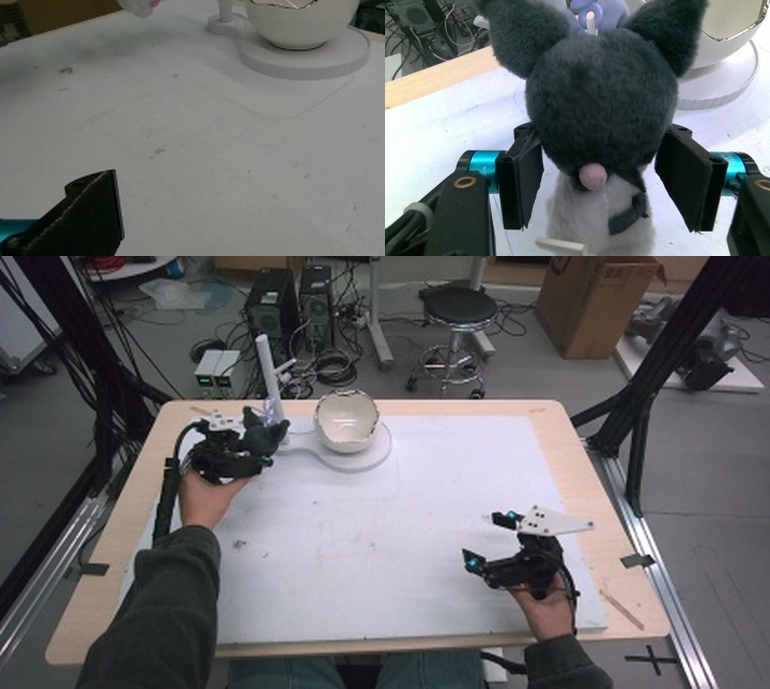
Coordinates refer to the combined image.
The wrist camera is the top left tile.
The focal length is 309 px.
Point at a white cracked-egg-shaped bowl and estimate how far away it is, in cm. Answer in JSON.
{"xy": [301, 22], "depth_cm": 32.9}
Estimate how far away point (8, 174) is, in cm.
25.8
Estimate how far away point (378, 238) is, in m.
0.191
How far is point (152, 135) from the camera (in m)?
0.286
